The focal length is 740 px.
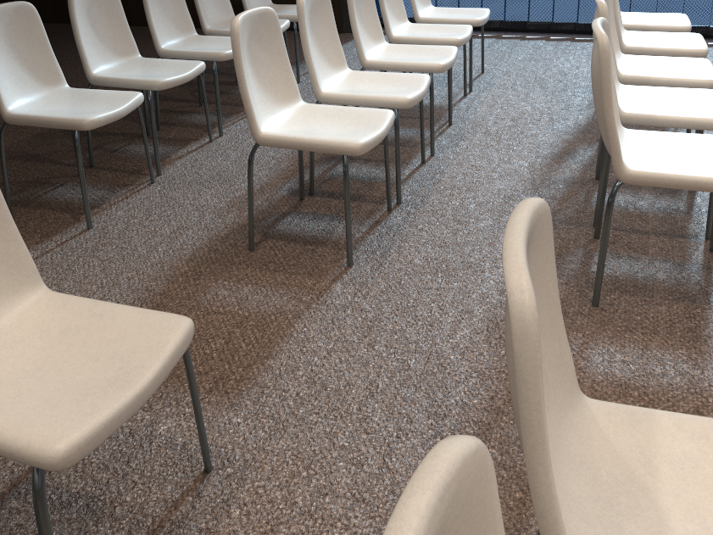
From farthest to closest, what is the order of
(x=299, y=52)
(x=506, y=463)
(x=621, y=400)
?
1. (x=299, y=52)
2. (x=621, y=400)
3. (x=506, y=463)

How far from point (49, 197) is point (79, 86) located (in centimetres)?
210

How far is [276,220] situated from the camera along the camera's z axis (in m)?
3.16

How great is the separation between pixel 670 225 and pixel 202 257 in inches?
73.7

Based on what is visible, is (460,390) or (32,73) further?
(32,73)

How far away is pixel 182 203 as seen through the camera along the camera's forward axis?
3.35 m

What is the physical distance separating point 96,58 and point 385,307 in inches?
84.6

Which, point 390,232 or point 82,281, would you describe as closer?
point 82,281

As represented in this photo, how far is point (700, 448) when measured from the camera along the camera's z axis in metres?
1.30

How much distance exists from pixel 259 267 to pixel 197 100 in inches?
93.1

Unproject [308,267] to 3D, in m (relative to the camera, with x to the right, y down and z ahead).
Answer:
(-0.18, 0.00, 2.81)

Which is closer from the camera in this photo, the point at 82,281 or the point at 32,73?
the point at 82,281

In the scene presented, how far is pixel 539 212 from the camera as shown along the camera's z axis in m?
1.14

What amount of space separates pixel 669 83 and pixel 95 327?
2.72 m

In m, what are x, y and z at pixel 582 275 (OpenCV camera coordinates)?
(0.81, 0.02, 2.72)

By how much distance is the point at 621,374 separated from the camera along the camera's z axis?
2228 mm

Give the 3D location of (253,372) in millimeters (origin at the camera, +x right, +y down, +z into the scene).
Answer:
(-307, 305, 2270)

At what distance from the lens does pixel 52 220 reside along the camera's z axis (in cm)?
322

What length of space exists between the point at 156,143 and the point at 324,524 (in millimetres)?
2323

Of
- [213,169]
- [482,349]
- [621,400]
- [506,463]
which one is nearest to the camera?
[506,463]

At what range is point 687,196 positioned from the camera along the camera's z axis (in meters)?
3.28

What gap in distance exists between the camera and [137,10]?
23.4 ft

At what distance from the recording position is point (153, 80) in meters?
3.46
